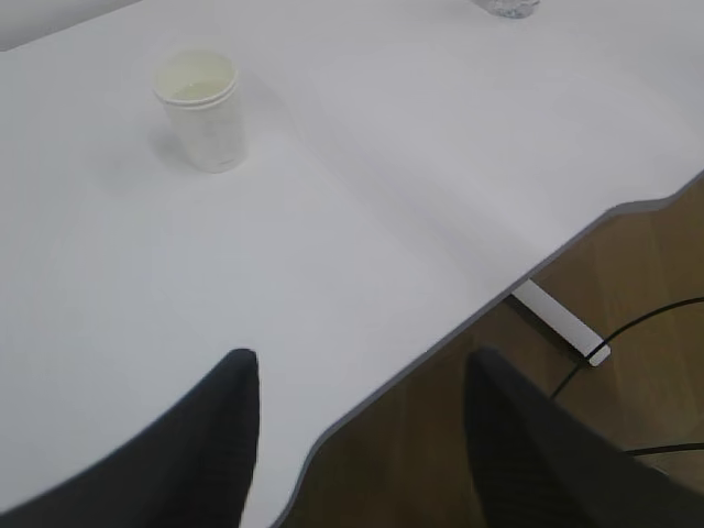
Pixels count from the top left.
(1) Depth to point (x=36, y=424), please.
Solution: That's 35.8 centimetres.
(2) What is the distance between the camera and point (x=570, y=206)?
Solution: 45.6 centimetres from the camera.
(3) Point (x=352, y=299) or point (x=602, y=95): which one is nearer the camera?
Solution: Point (x=352, y=299) is closer.
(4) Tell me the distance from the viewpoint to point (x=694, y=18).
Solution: Around 61.5 centimetres.
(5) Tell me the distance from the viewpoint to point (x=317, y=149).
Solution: Around 50.8 centimetres.
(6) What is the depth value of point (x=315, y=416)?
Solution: 35.5 centimetres.
